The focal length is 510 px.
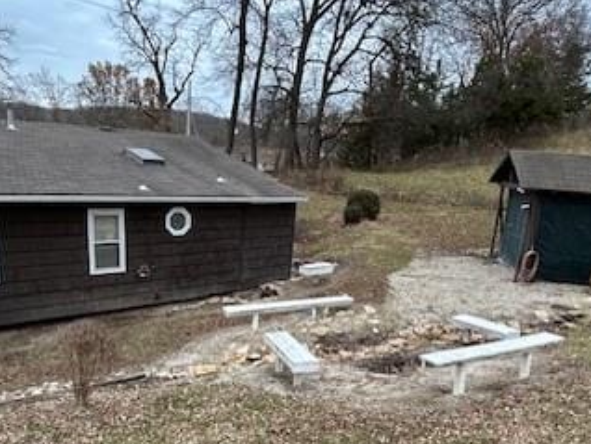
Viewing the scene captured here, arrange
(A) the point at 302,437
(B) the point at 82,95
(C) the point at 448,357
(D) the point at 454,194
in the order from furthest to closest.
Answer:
1. (B) the point at 82,95
2. (D) the point at 454,194
3. (C) the point at 448,357
4. (A) the point at 302,437

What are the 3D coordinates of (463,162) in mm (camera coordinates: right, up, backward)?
(9811, 3234, -30466)

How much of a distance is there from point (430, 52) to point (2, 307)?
89.9 feet

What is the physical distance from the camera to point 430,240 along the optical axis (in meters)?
16.4

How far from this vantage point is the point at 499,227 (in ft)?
46.6

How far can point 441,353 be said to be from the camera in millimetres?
5282

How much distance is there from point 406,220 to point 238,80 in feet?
34.0

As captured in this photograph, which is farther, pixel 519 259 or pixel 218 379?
pixel 519 259

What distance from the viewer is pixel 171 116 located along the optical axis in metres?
31.4

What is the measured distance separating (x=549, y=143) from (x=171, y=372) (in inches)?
1120

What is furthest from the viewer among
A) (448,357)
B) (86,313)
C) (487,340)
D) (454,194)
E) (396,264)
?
(454,194)

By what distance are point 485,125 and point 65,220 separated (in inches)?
1113

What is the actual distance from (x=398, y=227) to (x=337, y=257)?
14.7 ft

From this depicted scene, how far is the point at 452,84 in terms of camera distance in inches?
1319

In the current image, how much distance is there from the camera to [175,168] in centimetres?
1268

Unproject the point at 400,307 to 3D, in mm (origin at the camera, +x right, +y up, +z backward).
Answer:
(1930, -1617, -9189)

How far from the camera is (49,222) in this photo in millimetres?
9447

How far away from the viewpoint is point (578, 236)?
11208mm

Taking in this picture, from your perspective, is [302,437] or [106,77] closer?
[302,437]

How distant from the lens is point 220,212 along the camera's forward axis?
11.6 metres

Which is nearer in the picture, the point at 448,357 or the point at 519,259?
the point at 448,357

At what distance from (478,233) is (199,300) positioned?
1038 cm

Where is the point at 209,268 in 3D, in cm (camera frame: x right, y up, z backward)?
(-199, -113, -1159)
